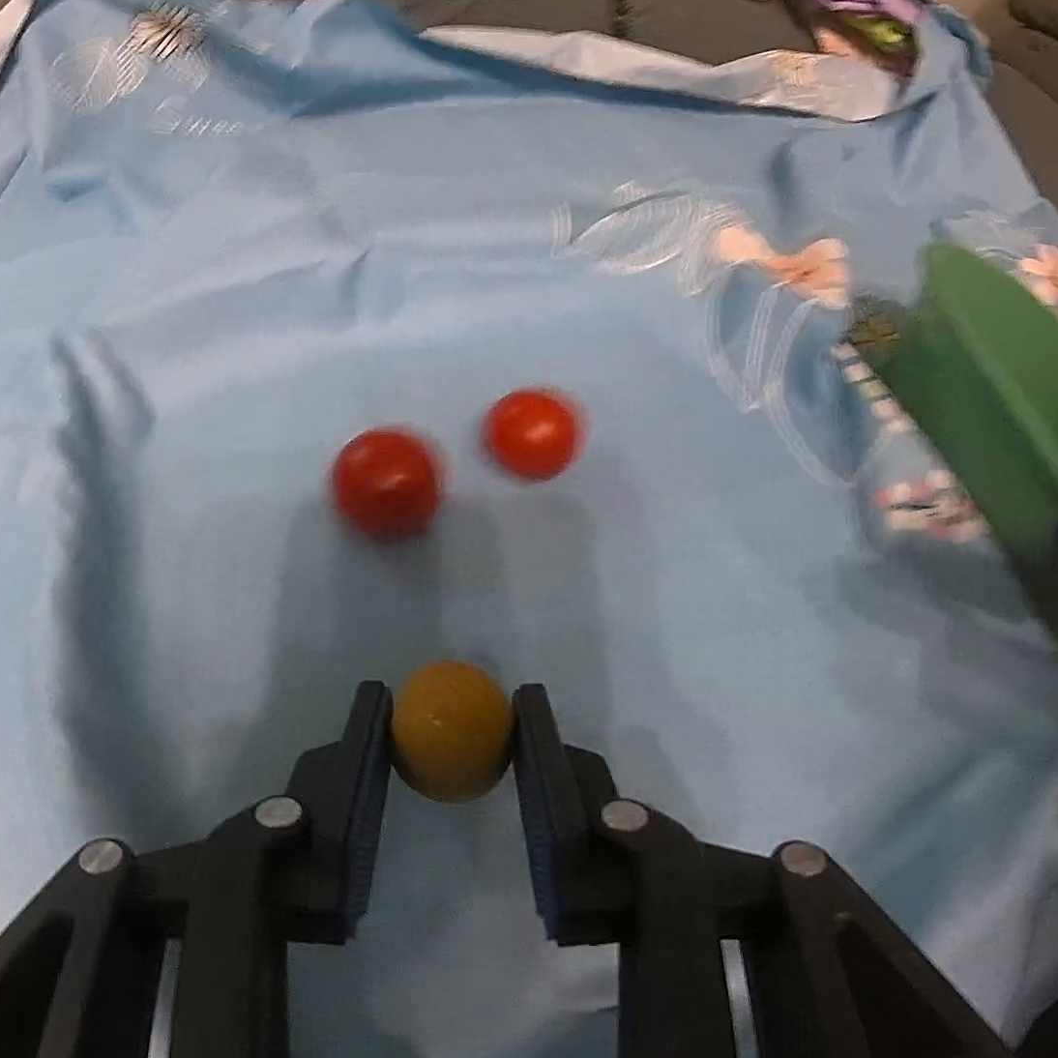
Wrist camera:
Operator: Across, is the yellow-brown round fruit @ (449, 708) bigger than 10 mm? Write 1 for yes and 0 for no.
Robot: 1
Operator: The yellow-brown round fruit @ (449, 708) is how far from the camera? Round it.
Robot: 11 cm
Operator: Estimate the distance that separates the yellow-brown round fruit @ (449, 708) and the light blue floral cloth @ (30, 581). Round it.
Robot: 11 cm
